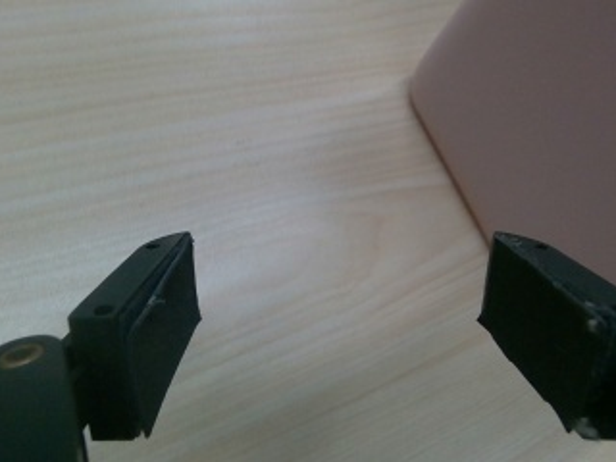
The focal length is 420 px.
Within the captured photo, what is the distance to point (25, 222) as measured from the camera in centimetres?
14.4

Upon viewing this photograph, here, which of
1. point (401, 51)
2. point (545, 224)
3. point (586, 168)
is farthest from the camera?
point (401, 51)

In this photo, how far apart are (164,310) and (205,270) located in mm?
78

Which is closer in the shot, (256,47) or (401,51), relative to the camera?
(256,47)

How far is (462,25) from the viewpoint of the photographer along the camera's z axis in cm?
16.4

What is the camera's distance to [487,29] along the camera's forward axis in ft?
0.510

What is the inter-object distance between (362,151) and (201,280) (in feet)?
0.299

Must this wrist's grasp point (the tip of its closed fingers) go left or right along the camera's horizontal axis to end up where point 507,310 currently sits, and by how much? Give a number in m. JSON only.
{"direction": "right", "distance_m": 0.035}

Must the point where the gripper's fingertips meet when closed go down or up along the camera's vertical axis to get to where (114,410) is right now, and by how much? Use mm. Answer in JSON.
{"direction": "down", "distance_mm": 22}

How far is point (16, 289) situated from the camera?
13.8 cm

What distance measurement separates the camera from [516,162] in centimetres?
16.5

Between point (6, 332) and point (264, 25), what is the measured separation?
0.534ft

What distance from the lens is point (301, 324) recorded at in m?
0.161

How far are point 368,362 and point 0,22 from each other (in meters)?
0.197

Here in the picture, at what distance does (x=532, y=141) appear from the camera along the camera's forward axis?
0.512 feet

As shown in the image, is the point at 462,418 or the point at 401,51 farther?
the point at 401,51

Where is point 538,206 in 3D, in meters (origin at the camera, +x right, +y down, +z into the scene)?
(0.090, -0.009, 0.164)

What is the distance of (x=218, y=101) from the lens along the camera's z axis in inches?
6.97

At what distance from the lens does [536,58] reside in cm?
14.4

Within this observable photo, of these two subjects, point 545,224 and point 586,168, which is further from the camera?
point 545,224

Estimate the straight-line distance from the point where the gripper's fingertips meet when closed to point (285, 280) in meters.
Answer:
0.054

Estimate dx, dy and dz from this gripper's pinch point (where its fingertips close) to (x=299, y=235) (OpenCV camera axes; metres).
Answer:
(-0.011, -0.006, 0.057)

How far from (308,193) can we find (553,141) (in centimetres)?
9.3

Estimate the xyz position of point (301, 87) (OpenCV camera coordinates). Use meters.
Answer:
(-0.003, -0.065, 0.190)

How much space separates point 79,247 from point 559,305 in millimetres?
146

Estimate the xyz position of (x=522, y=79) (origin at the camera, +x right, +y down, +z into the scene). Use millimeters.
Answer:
(77, -54, 151)

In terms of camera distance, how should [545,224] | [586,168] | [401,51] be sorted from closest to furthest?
[586,168] < [545,224] < [401,51]
